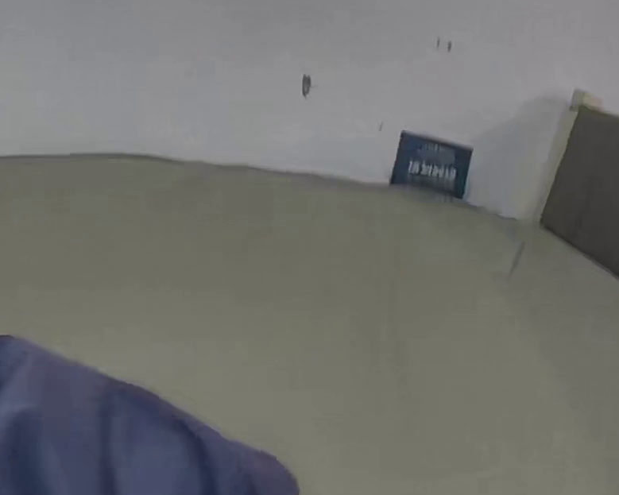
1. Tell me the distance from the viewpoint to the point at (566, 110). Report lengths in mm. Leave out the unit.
948
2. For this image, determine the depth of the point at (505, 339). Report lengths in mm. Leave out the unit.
425
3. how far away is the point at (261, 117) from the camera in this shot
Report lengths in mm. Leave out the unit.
924
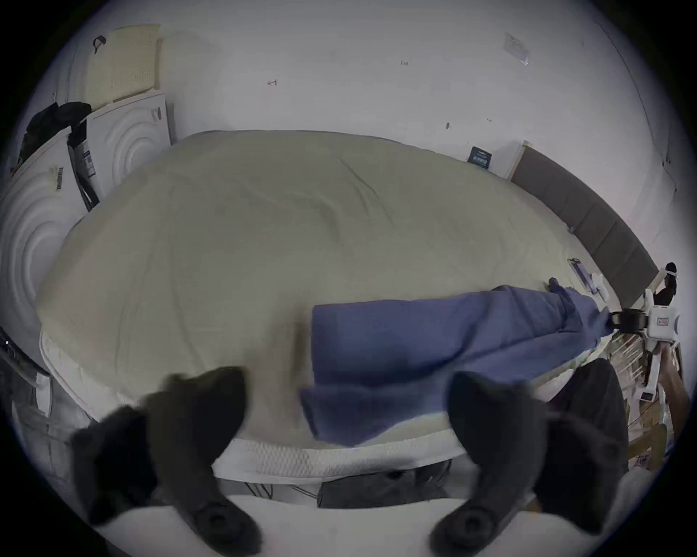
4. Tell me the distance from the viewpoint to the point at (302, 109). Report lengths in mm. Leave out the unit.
801
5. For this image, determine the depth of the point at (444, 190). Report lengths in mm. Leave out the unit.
493
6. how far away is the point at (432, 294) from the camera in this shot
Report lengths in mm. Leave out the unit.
240
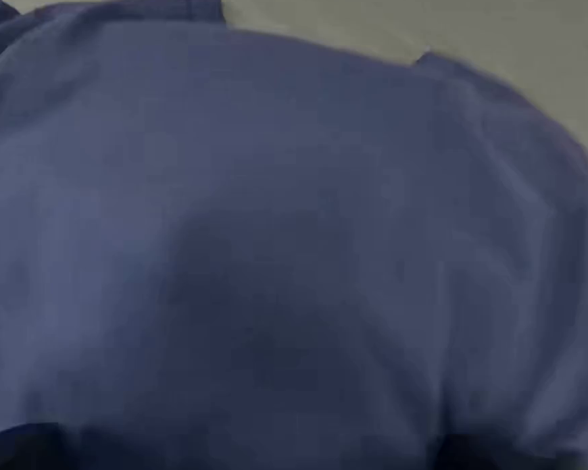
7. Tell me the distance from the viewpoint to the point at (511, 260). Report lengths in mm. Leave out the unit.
159
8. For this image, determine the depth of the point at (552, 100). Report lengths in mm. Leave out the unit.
189
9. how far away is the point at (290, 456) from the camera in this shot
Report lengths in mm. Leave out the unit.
120
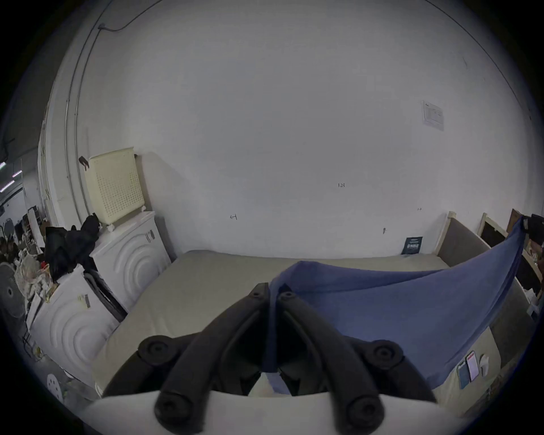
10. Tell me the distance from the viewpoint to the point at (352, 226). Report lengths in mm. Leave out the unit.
903
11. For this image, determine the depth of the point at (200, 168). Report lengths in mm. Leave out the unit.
884
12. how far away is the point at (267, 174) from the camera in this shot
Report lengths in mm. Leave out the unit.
852
